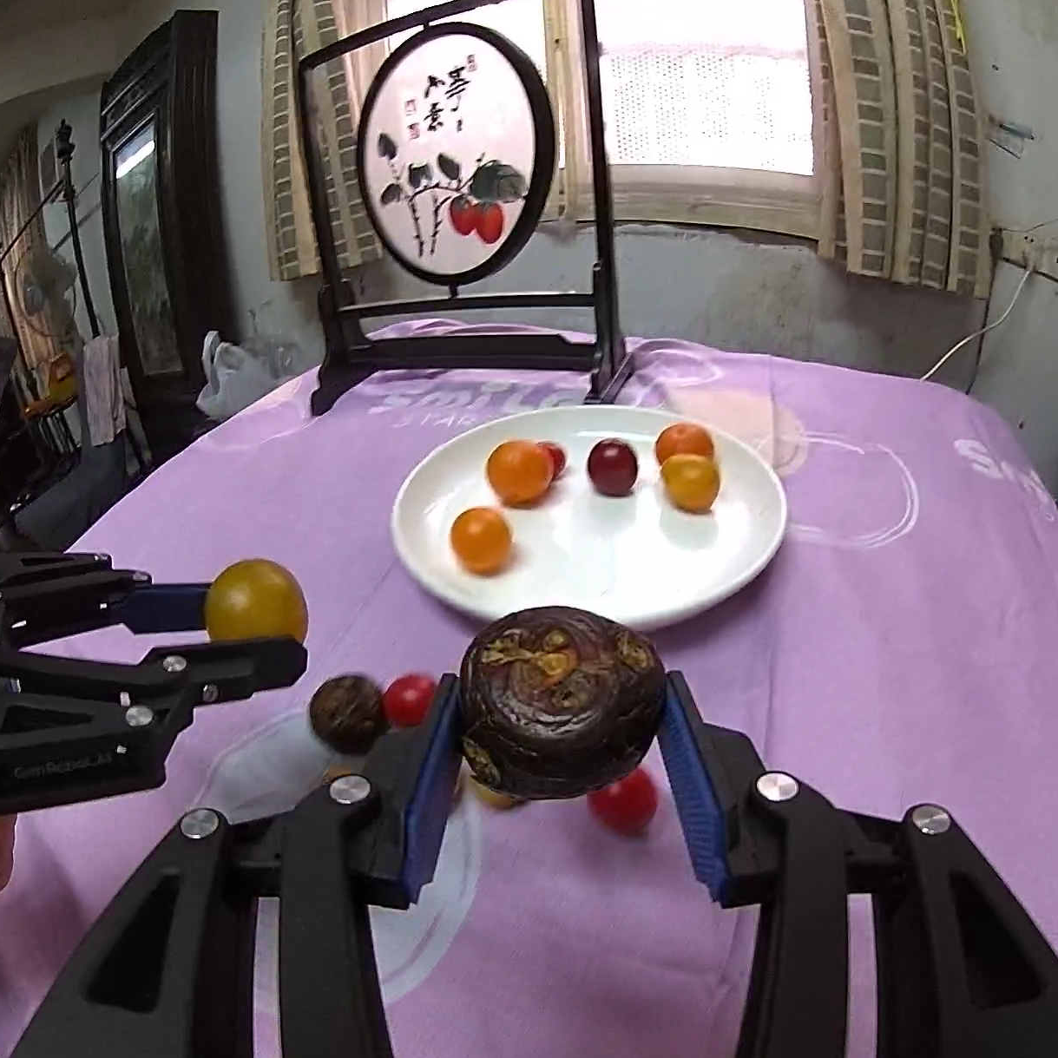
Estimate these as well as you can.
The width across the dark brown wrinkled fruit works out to 0.043 metres.
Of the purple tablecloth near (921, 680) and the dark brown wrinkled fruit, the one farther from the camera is the purple tablecloth.
